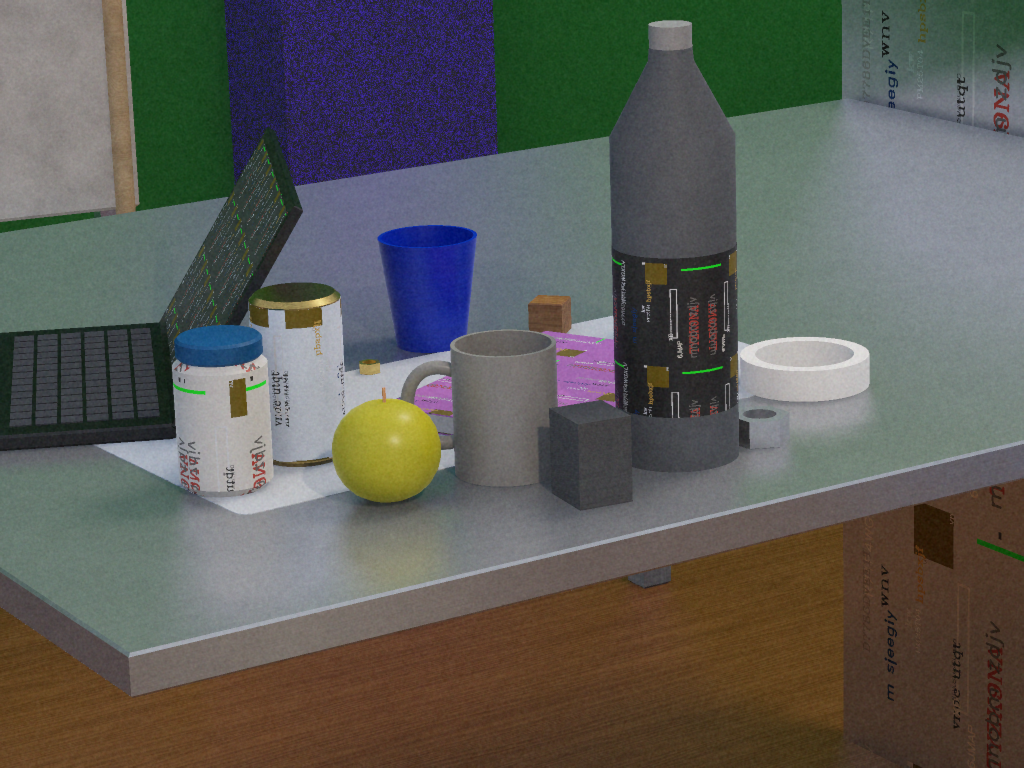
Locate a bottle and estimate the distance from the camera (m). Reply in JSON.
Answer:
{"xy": [675, 263], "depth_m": 2.143}

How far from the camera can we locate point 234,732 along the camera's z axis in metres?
3.810

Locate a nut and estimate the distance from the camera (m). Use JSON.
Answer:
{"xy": [369, 367], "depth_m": 2.449}

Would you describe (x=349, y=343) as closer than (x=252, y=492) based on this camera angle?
No

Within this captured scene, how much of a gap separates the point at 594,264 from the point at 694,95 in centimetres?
66.1

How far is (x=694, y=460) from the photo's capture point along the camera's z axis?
2.183 metres

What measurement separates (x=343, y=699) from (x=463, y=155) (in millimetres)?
1341

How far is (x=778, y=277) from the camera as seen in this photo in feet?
8.916

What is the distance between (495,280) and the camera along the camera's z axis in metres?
2.740

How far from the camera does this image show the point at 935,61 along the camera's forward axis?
3.366 m

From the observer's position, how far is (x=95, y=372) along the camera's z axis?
2.437m

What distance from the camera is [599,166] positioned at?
3193 millimetres

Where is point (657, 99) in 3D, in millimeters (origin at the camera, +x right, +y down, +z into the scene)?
(100, -196, 2130)

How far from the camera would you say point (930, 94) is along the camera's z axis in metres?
3.383

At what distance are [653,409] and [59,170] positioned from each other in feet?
7.486

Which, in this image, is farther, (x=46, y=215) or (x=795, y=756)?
(x=46, y=215)

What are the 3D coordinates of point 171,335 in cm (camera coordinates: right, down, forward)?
(-27.4, -3.9, 249.1)

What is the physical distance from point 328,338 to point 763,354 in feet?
1.260
